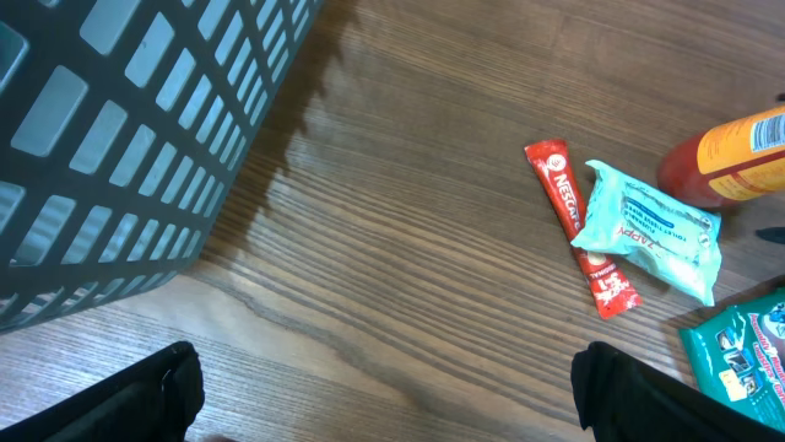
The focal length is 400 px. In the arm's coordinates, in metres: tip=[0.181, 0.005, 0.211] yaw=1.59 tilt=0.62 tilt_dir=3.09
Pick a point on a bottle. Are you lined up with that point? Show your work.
Bottle: at (724, 167)
Going straight down, the gripper lands at: (378, 309)
Offset right in the image ≈ 0.247 m
Offset up in the image ≈ 0.103 m
Image right, in the arm's axes = (cos(yaw), sin(yaw)) = (cos(1.59), sin(1.59)) = (-0.019, 1.000)
Image up, in the arm's axes = (-sin(yaw), cos(yaw)) = (-1.000, -0.019)
Move = offset right * image right + offset up * image up = 0.247 * (-0.019, 1.000) + 0.103 * (-1.000, -0.019) = (-0.108, 0.245) m
Target = tip + move = (0.181, 0.005) + (-0.108, 0.245) = (0.073, 0.250) m
Length of the move = sqrt((-0.108)^2 + 0.245^2) = 0.268 m
Lined up (within 0.02 m)? 0.268 >= 0.02, so no
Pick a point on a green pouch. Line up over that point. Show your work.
Green pouch: at (734, 348)
Going straight down, the gripper lands at: (378, 309)
Offset right in the image ≈ 0.281 m
Offset up in the image ≈ -0.029 m
Image right, in the arm's axes = (cos(yaw), sin(yaw)) = (cos(1.59), sin(1.59)) = (-0.019, 1.000)
Image up, in the arm's axes = (-sin(yaw), cos(yaw)) = (-1.000, -0.019)
Move = offset right * image right + offset up * image up = 0.281 * (-0.019, 1.000) + (-0.029) * (-1.000, -0.019) = (0.024, 0.282) m
Target = tip + move = (0.181, 0.005) + (0.024, 0.282) = (0.205, 0.287) m
Length of the move = sqrt(0.024^2 + 0.282^2) = 0.283 m
Lined up already (within 0.02 m)? 0.283 >= 0.02, so no
